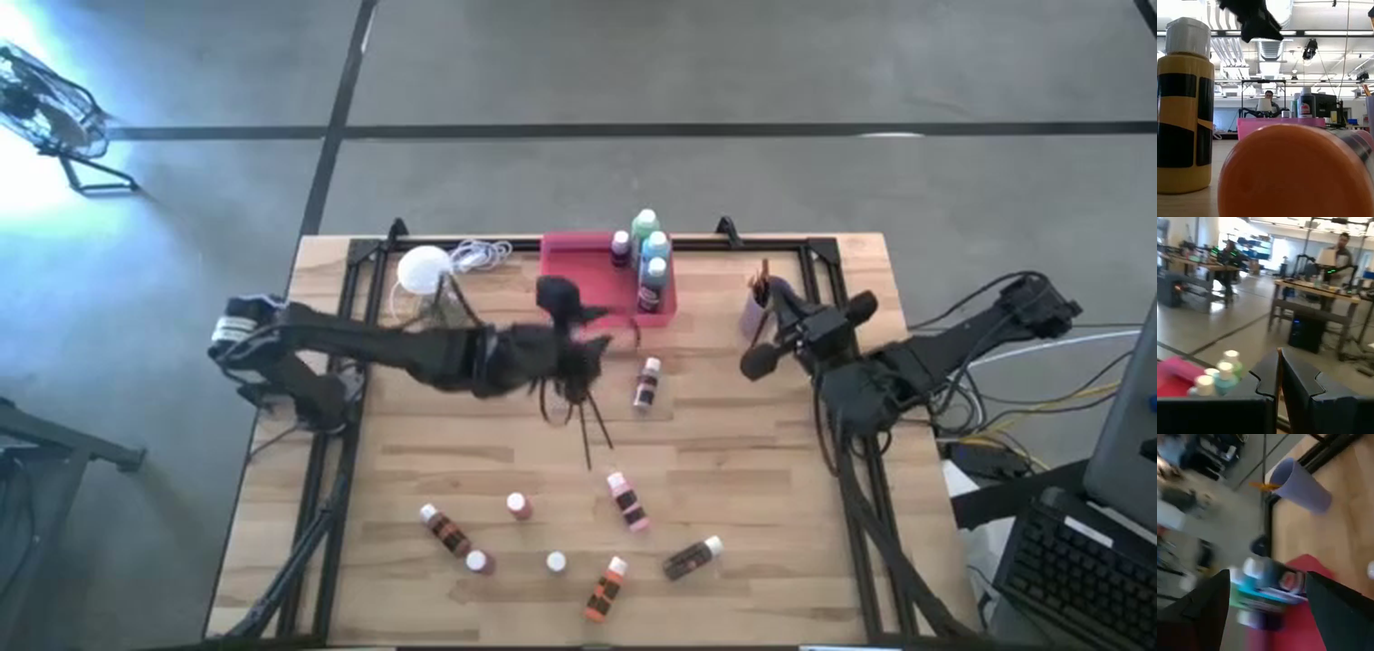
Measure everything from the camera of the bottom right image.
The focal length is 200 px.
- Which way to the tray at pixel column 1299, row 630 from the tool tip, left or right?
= right
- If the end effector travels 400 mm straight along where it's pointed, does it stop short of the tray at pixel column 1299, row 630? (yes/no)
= No.
